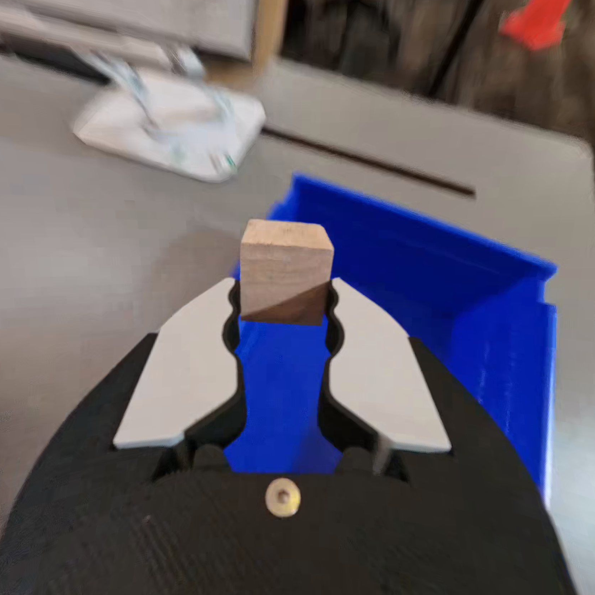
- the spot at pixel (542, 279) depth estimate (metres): 0.226
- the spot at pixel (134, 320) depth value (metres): 0.279
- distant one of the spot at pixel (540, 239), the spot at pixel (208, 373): spot at pixel (540, 239)
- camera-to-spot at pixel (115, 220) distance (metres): 0.325
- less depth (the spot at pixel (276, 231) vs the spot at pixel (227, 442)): spot at pixel (227, 442)
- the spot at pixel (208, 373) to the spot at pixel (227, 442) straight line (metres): 0.018
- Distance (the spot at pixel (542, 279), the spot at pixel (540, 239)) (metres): 0.188
